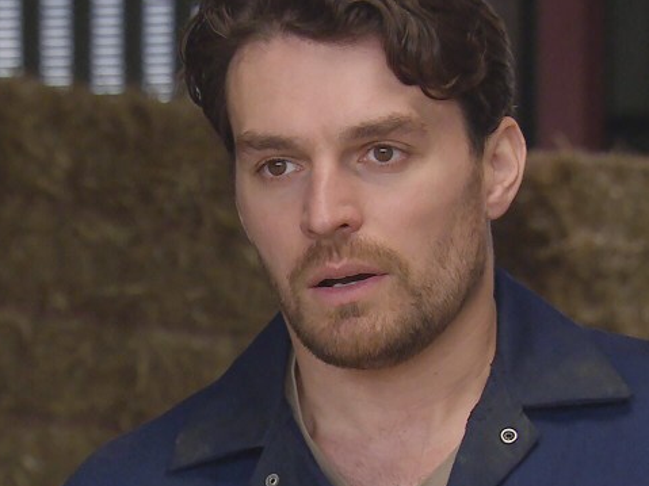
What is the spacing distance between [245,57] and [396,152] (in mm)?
250

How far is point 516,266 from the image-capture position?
3.95 metres

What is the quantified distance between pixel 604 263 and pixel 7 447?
4.75 feet

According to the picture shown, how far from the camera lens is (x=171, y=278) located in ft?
12.3

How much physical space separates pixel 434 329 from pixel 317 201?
243 millimetres

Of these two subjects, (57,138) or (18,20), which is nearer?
(57,138)

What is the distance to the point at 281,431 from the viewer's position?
2.24 meters

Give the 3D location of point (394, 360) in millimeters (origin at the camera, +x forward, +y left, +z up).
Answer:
(2162, -92, -155)

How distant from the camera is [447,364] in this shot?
7.35 ft

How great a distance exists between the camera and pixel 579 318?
3.93m

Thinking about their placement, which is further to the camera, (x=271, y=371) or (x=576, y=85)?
(x=576, y=85)

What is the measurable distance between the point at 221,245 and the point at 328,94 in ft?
5.63

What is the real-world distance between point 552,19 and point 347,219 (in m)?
4.52

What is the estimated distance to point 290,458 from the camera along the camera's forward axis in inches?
86.0

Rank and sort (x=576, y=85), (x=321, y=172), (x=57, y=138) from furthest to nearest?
(x=576, y=85) > (x=57, y=138) > (x=321, y=172)

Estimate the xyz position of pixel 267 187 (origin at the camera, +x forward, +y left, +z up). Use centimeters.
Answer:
(217, 8, 7)

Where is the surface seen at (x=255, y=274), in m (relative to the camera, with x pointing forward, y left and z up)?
(3.81, 0.16, -0.07)

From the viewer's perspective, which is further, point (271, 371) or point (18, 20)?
point (18, 20)

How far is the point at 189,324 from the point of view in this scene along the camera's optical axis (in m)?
3.78

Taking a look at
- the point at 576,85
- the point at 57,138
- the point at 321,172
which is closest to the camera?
the point at 321,172

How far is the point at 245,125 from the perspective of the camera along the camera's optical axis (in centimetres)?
217

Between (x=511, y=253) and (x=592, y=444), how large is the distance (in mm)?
1868

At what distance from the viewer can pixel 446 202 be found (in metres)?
2.16
